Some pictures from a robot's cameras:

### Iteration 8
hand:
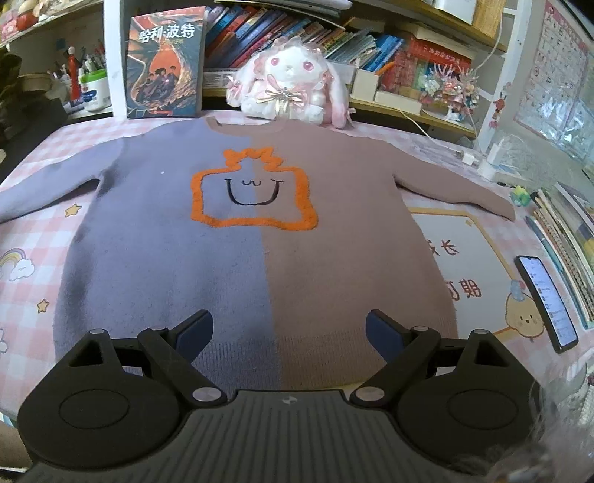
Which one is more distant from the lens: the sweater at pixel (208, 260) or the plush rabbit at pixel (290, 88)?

The plush rabbit is further.

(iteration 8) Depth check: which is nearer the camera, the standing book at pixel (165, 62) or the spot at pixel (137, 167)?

The spot at pixel (137, 167), it seems.

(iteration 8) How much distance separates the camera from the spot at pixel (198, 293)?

Roughly 210 mm from the viewpoint.


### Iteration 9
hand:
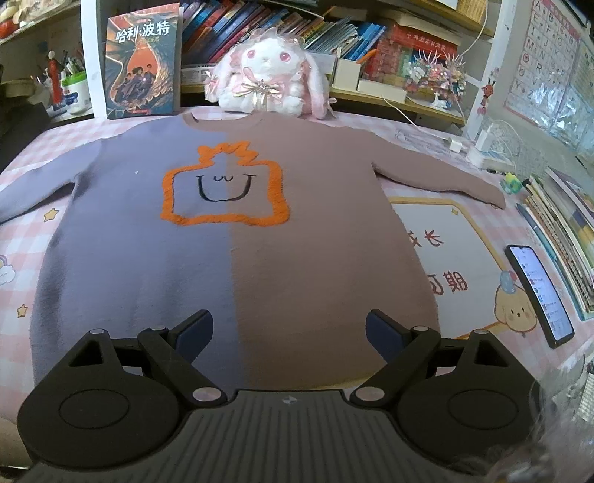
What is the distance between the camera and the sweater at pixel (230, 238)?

It's about 248 mm away.

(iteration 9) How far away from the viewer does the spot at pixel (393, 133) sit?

Maybe 505 mm.

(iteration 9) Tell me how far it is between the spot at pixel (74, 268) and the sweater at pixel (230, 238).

Close to 157 mm.

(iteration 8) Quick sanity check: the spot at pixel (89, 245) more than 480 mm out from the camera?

no

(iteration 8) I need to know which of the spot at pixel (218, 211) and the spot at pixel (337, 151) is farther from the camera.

The spot at pixel (337, 151) is the farther one.

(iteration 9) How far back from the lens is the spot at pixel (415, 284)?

Roughly 238 mm from the viewpoint.

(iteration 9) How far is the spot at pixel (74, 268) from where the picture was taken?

About 202 mm from the camera.

